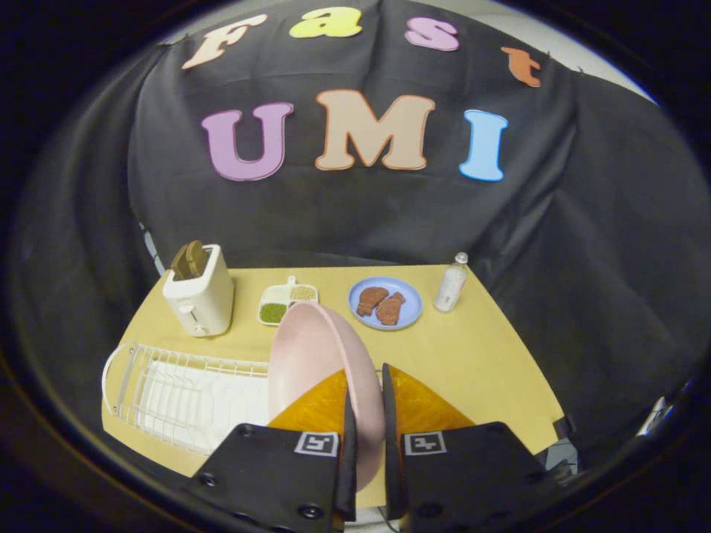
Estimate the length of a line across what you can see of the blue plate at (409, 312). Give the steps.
Physical size ~ 19.2 cm
Edges: (349, 303), (421, 303)
Apparent size = 421 - 349 = 72 px
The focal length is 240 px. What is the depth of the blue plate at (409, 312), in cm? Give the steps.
Depth = focal length * physical size / apparent size = 240 * 19.2 / 72 = 64.0 cm
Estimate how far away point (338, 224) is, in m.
0.790
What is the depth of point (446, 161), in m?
0.672
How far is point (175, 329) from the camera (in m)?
0.475
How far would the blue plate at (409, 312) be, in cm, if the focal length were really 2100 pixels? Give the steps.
Depth = focal length * physical size / apparent size = 2100 * 19.2 / 72 = 560.0 cm
